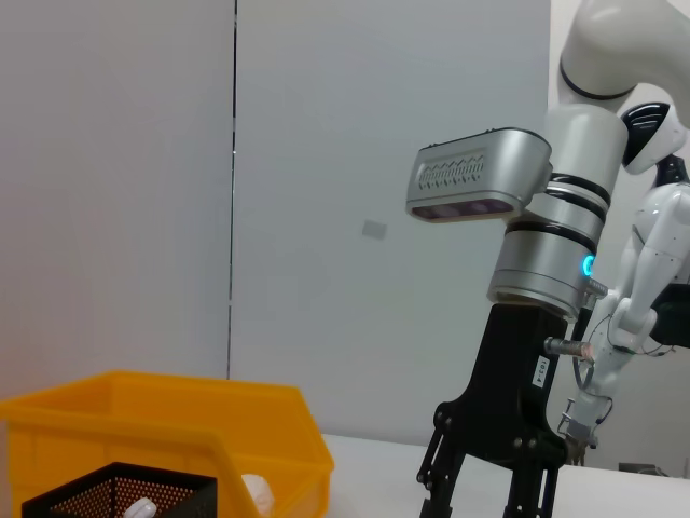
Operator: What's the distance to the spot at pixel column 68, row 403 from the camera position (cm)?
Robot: 54.1 cm.
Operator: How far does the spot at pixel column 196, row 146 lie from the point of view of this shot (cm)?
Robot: 80.6 cm.
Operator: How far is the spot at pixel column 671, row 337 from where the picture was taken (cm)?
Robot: 182.0 cm.
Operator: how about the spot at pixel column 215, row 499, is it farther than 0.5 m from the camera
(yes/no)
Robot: No.
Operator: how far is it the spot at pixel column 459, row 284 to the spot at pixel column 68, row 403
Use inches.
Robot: 18.1 in.
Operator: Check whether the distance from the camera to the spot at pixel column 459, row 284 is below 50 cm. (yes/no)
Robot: No.
